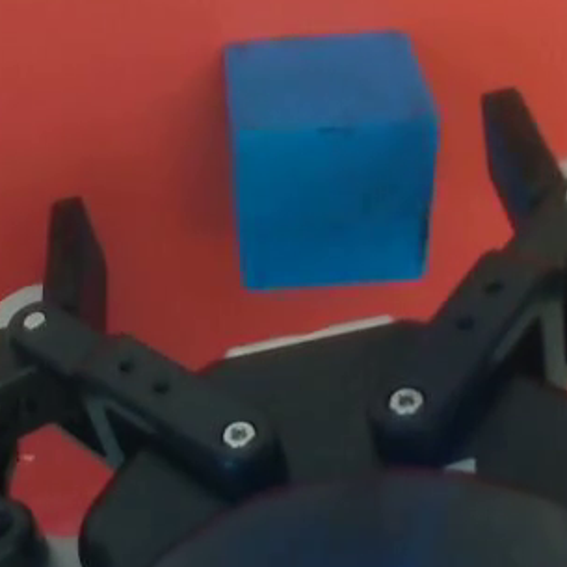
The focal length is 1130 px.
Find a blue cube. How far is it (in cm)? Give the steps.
Position in the image: (333, 119)
Opposite edges: (235, 166), (436, 153)
Size in the image = √((436 − 235)² + (166 − 153)²) = 201 px
True size ≈ 4.5 cm
Depth = focal length × true size ÷ size in the image = 1130 × 4.5 ÷ 201 = 25.3 cm
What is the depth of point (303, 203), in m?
0.264
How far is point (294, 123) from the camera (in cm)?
25.6
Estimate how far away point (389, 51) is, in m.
0.290
